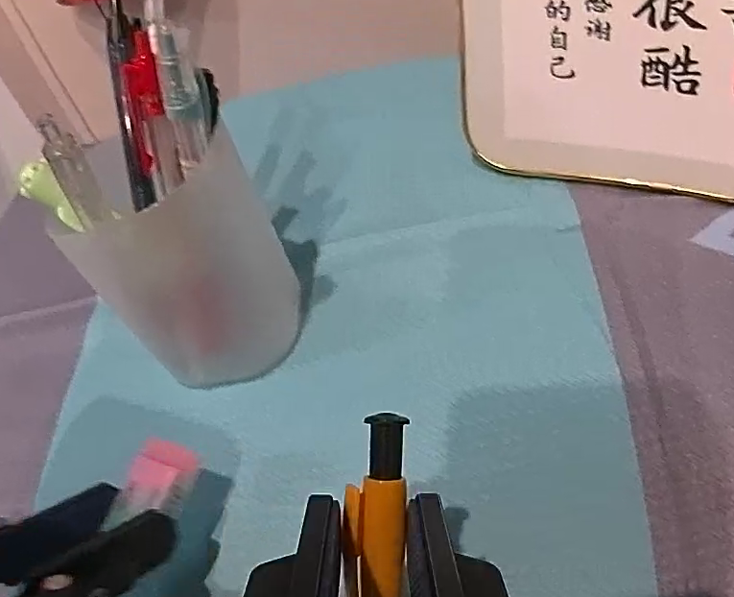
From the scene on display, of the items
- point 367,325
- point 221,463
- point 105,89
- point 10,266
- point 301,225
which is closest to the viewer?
point 221,463

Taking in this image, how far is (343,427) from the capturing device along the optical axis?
21.5 centimetres

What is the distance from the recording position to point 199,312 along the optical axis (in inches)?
8.29

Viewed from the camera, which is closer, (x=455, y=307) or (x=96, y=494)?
(x=96, y=494)

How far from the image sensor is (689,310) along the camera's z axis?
0.677ft

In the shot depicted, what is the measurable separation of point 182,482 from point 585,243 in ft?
0.611

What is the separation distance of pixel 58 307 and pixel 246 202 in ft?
0.576

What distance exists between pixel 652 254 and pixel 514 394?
0.292ft

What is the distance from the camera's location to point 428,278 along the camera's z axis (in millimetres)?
252

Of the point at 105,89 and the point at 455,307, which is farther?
the point at 105,89

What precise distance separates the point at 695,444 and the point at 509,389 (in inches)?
2.77

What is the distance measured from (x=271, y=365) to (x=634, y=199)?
0.179 metres

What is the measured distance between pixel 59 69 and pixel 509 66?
60.3 centimetres

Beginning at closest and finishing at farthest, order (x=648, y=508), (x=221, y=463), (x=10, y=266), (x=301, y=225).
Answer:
1. (x=648, y=508)
2. (x=221, y=463)
3. (x=301, y=225)
4. (x=10, y=266)

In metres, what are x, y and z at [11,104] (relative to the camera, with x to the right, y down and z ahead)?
(-0.425, -0.244, 0.593)

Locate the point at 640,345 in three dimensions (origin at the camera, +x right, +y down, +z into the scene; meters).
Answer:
(0.102, 0.016, 0.203)

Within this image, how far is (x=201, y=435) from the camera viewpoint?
0.229 meters

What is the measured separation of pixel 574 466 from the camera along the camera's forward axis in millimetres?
181

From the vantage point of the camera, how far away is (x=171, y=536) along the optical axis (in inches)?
6.50

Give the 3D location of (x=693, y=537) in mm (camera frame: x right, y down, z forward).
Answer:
(102, 72, 153)

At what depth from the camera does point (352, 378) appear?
0.228 meters

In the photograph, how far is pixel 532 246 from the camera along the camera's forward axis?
0.816 ft

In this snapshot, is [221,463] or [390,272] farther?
[390,272]
